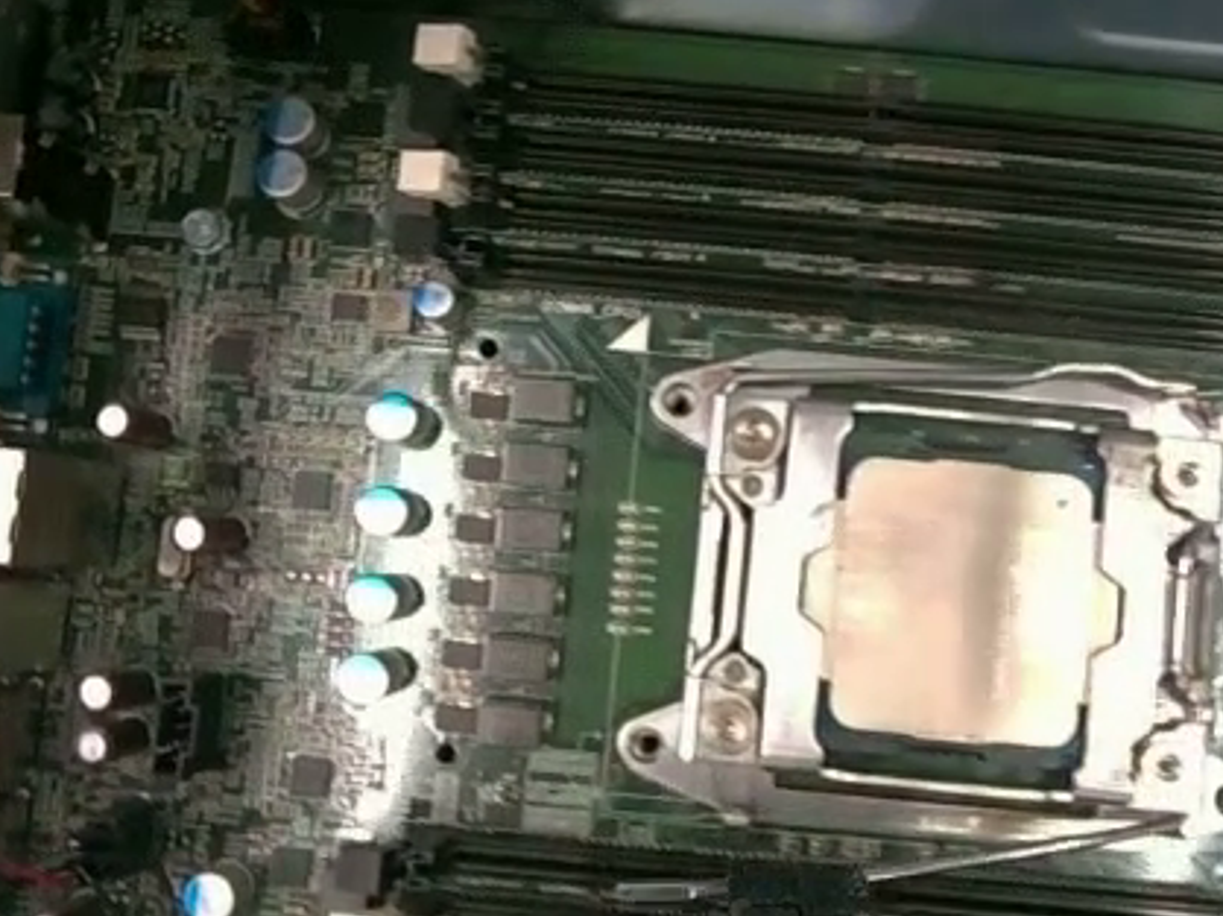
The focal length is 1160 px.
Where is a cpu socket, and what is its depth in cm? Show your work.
Location: (958, 601)
Edge pixels: (695, 581), (1218, 613)
Span in pixels = √((1218 - 695)² + (613 - 581)²) = 524 px
Real span ≈ 8.4 cm
Distance = focal length · real span / span in pixels = 1160 · 8.4 / 524 = 18.6 cm
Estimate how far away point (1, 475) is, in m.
0.163
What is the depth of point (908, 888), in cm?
18.6
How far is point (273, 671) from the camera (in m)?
0.190
